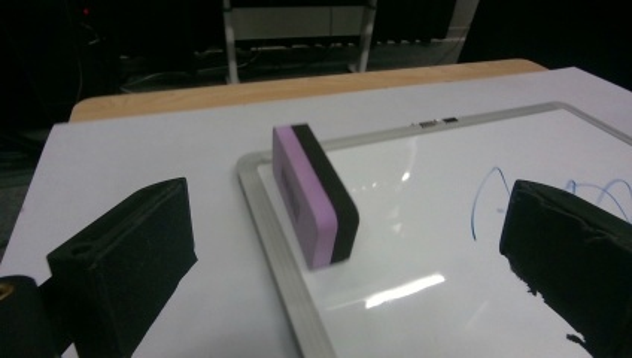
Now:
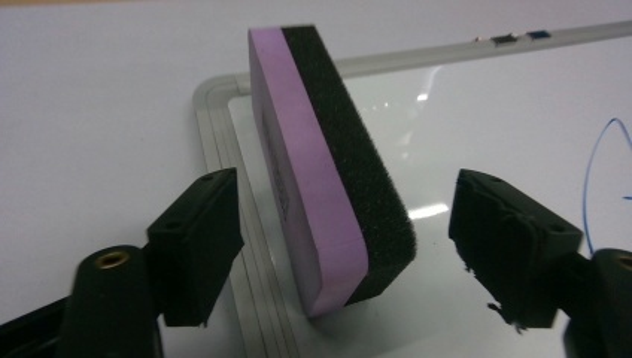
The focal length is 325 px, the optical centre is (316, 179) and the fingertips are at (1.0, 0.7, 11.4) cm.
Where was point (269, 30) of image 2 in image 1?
[284, 127]
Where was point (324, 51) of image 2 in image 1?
[313, 137]
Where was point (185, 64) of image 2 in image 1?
[227, 147]
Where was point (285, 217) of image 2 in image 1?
[297, 220]
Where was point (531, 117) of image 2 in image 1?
[444, 168]
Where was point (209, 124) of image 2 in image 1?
[247, 180]
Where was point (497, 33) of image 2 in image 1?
[424, 120]
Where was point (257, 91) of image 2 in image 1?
[277, 158]
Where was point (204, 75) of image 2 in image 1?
[240, 153]
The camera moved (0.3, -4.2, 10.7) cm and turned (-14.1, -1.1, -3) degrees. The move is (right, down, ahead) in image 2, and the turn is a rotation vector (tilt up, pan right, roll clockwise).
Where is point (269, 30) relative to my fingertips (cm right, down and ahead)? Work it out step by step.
In image 1: (284, 127)
Lens distortion: small, but the shift is too small to rely on once the turn is undone
Depth by eye ≈ 13.1 cm
Right of the camera = (x - centre x) · depth / focal length = (269 - 316) · 13.1 / 325 = -1.9 cm
Down from the camera = (y - centre y) · depth / focal length = (30 - 179) · 13.1 / 325 = -6.0 cm
Offset = (right, down, depth) - fingertips = (-1.9, -6.0, 13.1) - (1.0, 0.7, 11.4) = (-2.9, -6.7, 1.7) cm
Would the fingertips close on that exact spot? no
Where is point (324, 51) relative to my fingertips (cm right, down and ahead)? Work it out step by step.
In image 1: (313, 137)
Lens distortion: small
With the camera's turn undone = (313, 137) rotated by (14.1, 1.1, 3) degrees = (324, 51)
Parallax in x = 324 - 324 = 0 px, too small to triangulate
Depth by eye ≈ 12.7 cm
Right of the camera = (x - centre x) · depth / focal length = (324 - 316) · 12.7 / 325 = 0.3 cm
Down from the camera = (y - centre y) · depth / focal length = (51 - 179) · 12.7 / 325 = -5.0 cm
Offset = (right, down, depth) - fingertips = (0.3, -5.0, 12.7) - (1.0, 0.7, 11.4) = (-0.7, -5.7, 1.3) cm
Would the fingertips close on that exact spot? no
